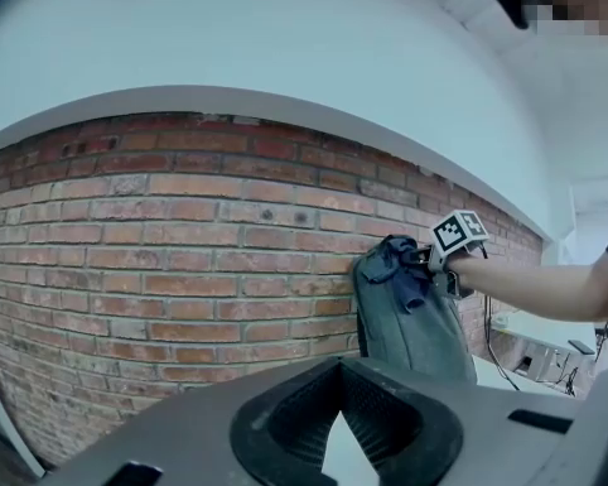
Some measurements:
what depth is the backpack located at (415, 325) at
In inches, please. 12.4 inches
Tell me if the point at (191, 187) is nearer to the camera than 40 inches. Answer yes or no. yes
Find the depth of the point at (249, 136). In inches, please. 18.2 inches
I'd like the distance from the camera to the point at (482, 174). In inches, please. 19.4 inches
How far away from the viewer does the point at (430, 136) sit (inches)? 16.7 inches
